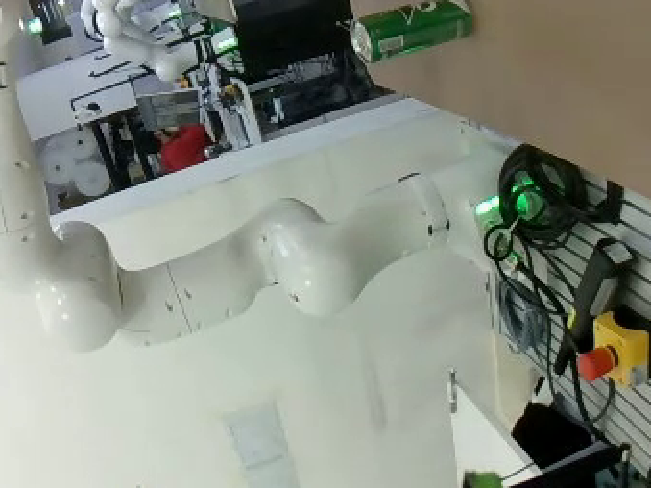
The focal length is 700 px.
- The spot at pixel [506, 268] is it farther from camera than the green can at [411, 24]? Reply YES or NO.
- YES.
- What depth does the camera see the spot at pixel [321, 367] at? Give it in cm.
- 217.3 cm.
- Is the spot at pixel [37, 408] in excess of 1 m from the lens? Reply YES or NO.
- YES.
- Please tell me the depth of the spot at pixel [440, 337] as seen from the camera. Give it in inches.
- 89.1 in.
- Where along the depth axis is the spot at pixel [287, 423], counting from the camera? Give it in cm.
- 221.1 cm.
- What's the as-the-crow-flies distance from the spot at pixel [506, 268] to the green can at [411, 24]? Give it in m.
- 0.430 m.
